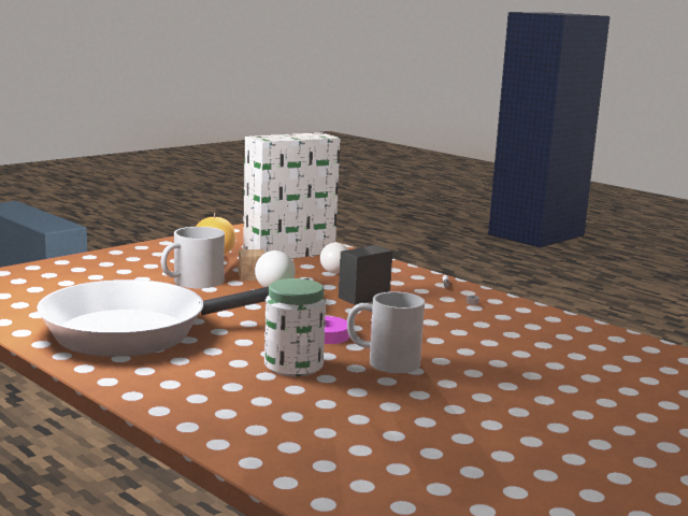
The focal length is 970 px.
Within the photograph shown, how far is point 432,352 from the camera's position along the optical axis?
56.11 inches

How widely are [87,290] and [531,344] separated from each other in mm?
692

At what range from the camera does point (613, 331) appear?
1.549 metres

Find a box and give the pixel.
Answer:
[290,192]

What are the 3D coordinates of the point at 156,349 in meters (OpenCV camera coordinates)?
(-0.266, 0.130, 1.370)

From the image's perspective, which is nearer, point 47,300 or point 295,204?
point 47,300

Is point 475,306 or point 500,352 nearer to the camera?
point 500,352

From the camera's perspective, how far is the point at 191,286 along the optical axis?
166.1cm

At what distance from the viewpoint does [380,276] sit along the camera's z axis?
5.366 feet

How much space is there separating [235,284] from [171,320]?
22.6 centimetres

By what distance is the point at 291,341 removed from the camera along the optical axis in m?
1.291

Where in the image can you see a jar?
(295, 327)

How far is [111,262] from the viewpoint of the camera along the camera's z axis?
70.26 inches

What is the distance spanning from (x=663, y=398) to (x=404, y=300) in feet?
1.222

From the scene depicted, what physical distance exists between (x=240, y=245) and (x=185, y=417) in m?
0.798

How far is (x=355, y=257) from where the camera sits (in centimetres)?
159.5

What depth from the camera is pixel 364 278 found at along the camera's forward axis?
1614 millimetres

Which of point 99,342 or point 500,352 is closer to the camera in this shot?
point 99,342

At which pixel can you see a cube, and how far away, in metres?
(248, 263), 1.709 metres

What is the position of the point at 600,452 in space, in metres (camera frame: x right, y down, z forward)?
(0.300, 0.227, 1.140)

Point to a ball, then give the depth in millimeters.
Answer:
[332, 257], 1754 millimeters
